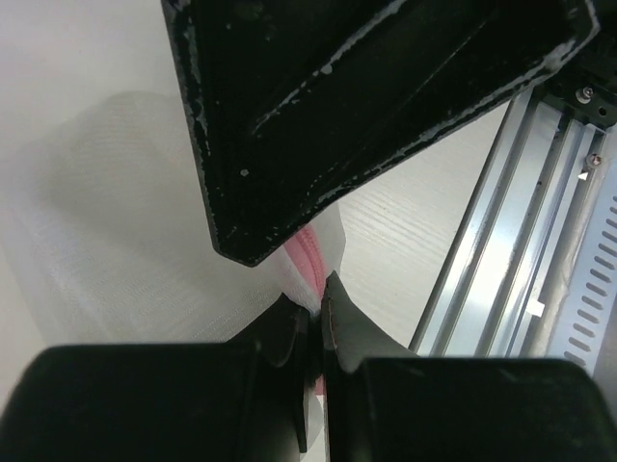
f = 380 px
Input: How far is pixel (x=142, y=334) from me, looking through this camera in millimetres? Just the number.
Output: 227
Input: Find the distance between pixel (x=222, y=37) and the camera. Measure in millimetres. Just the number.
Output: 61
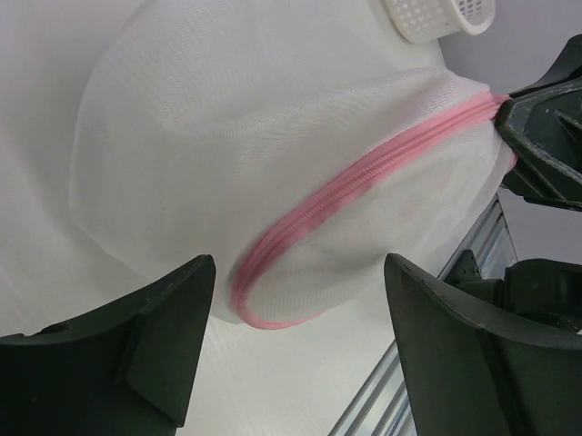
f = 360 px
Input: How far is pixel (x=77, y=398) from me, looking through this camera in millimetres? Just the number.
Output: 60
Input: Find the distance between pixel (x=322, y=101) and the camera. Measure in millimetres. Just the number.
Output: 126
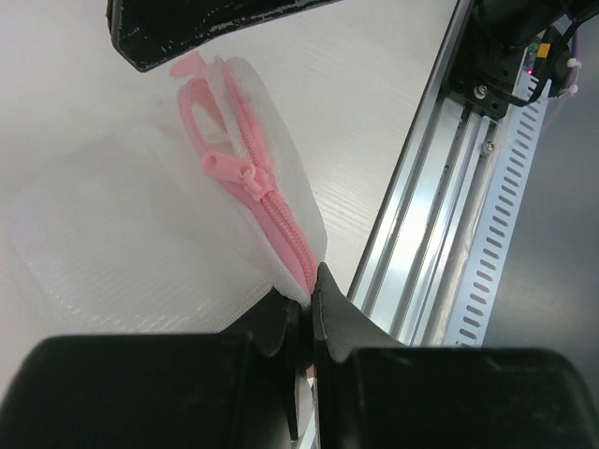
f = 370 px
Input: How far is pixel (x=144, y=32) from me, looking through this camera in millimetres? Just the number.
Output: 97
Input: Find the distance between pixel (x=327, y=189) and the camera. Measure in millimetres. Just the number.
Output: 302
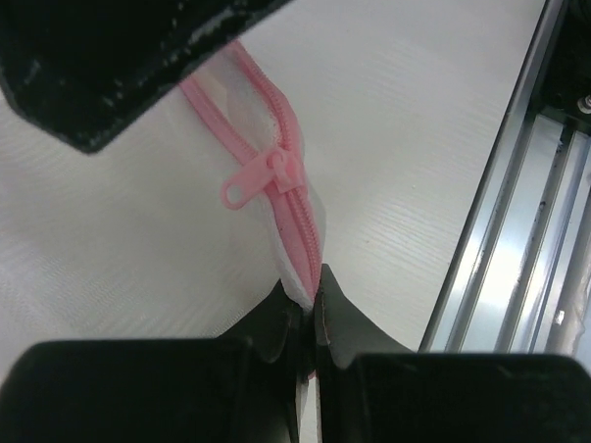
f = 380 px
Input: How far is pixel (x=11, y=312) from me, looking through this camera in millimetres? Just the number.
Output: 232
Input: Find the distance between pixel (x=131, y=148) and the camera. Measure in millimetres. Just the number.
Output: 254
